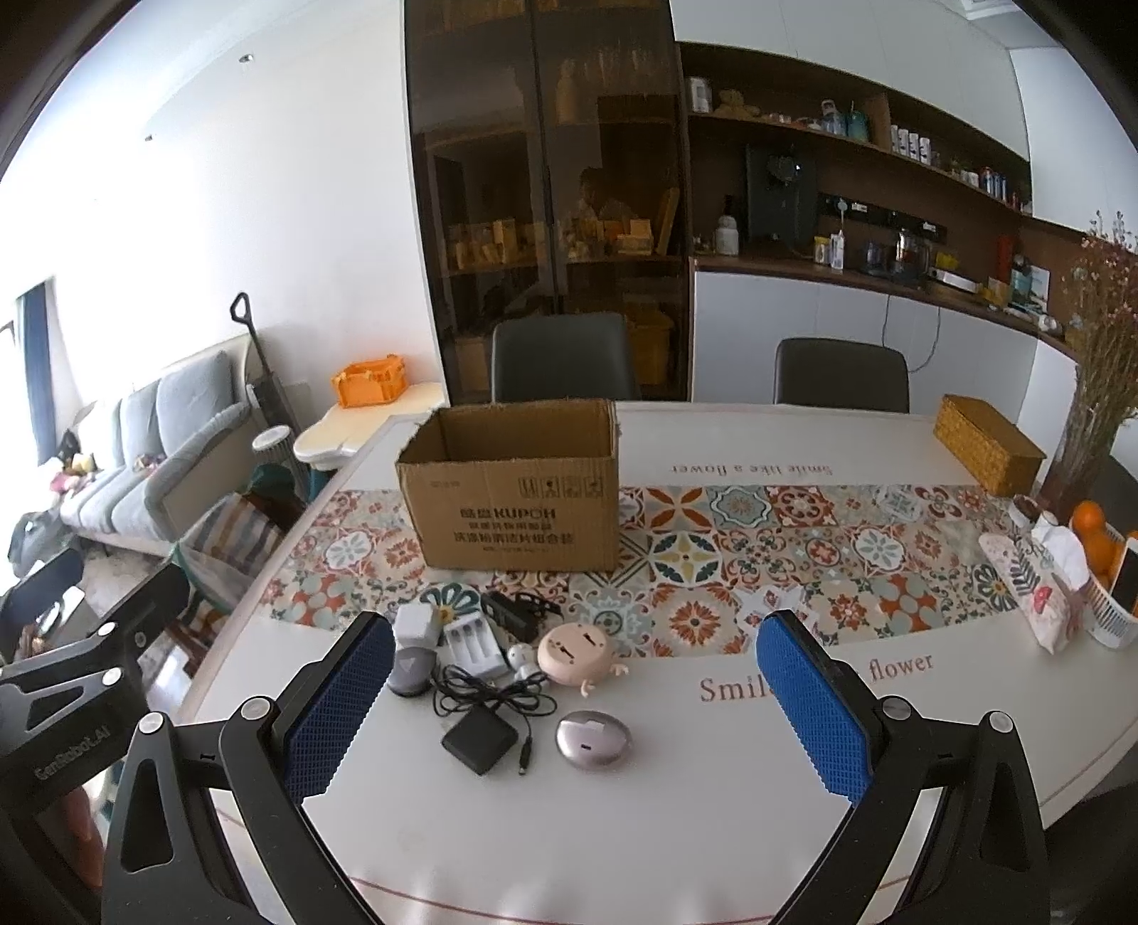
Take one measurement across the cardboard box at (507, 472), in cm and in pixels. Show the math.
Actual size ~ 20.6 cm
Opposite edges: (507, 404), (507, 569)
Apparent size = 569 - 404 = 165 px
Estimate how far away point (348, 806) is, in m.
0.274
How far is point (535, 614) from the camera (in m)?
0.450
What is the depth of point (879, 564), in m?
0.465
